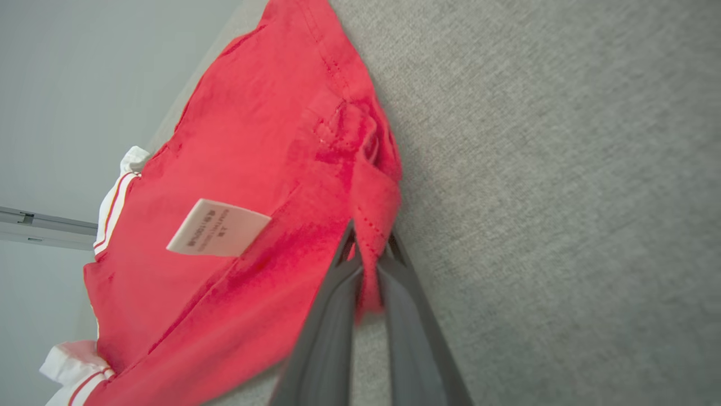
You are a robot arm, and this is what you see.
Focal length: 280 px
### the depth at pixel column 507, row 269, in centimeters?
Approx. 9.0 centimeters

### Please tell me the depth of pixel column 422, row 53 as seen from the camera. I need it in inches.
Approx. 4.8 inches

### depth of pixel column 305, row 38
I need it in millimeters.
Approx. 165 millimeters

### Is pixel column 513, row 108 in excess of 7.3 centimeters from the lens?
Yes

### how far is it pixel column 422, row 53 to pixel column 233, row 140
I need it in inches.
Approx. 5.4 inches

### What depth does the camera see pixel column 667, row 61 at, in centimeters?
Approx. 7.4 centimeters

